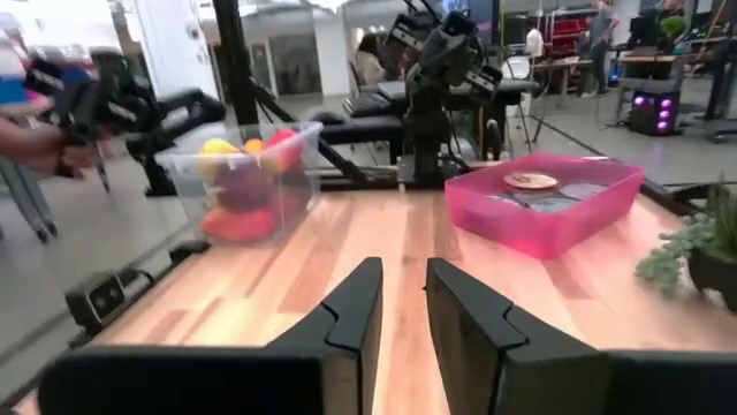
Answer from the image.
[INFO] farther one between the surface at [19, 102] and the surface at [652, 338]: the surface at [19, 102]
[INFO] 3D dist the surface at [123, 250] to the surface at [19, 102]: 132.8 cm
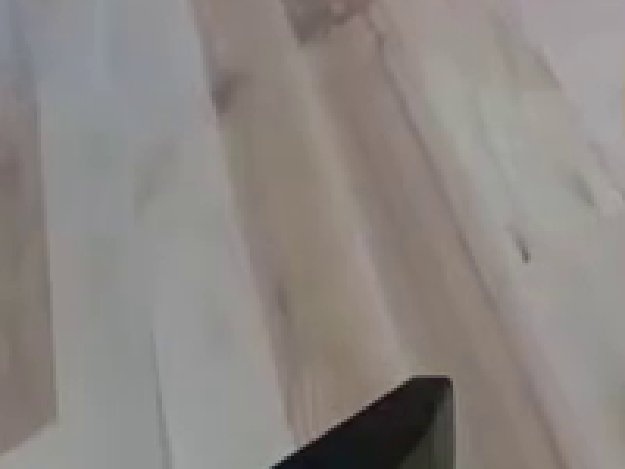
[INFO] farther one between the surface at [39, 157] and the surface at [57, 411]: the surface at [39, 157]
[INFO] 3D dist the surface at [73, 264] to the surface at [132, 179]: 4.2 cm
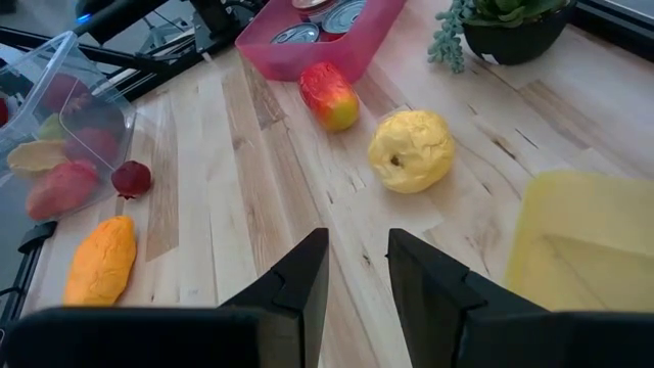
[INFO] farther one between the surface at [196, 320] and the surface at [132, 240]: the surface at [132, 240]
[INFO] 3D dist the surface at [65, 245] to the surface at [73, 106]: 19.1 cm
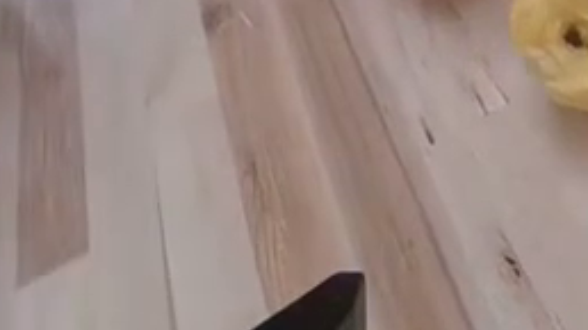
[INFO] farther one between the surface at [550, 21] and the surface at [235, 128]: the surface at [235, 128]
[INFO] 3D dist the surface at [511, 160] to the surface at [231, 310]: 13.6 cm
